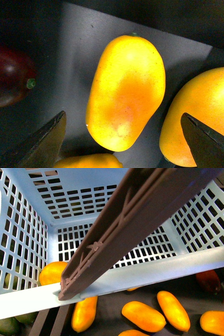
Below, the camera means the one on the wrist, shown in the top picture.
**Question:** What is the depth gap between the gripper fingertips and the dark red fruit seen at x=12, y=80, along the approach direction only?
**Answer:** 2 cm.

**Question:** Fingertips: closer than 4 cm to the orange-yellow mango seen at x=126, y=91?
[a] No
[b] Yes
**Answer:** b

**Question:** Please state the horizontal and vertical adjustment that aligns the gripper's axis with the dark red fruit seen at x=12, y=80.
[a] left: 9 cm, then up: 2 cm
[b] right: 9 cm, then up: 2 cm
**Answer:** a

